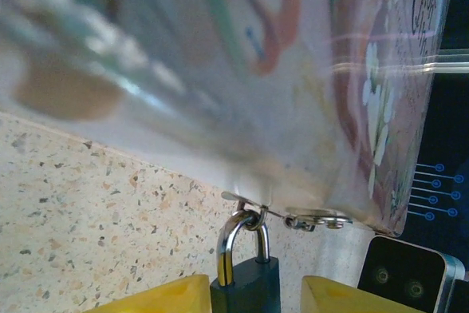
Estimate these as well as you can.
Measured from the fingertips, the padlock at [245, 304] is 0.5 cm away.
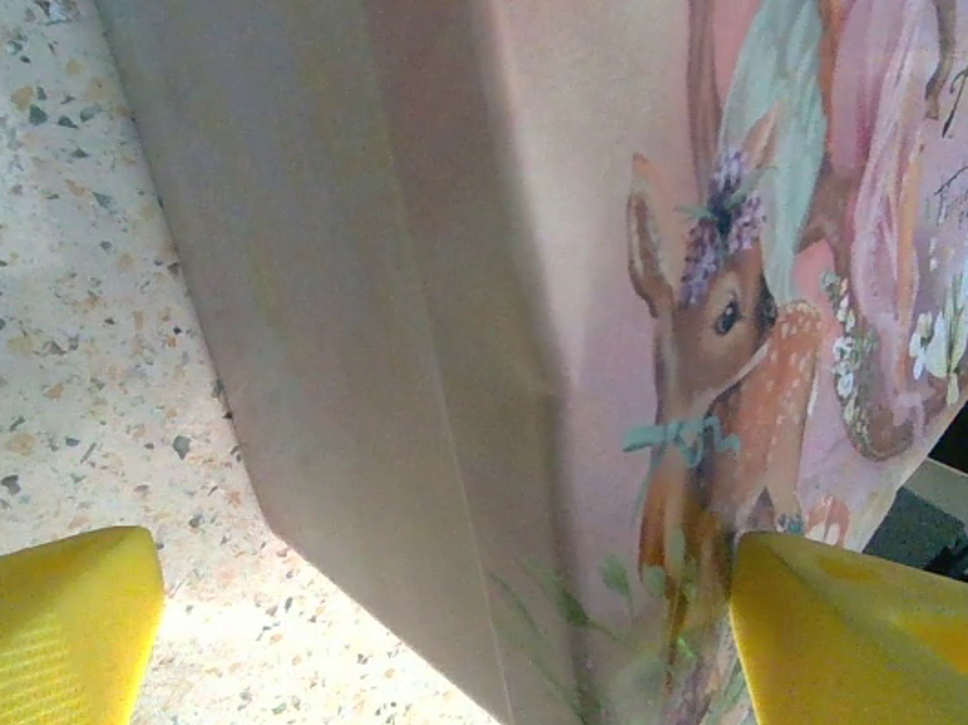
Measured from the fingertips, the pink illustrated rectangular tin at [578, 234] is 5.3 cm away.
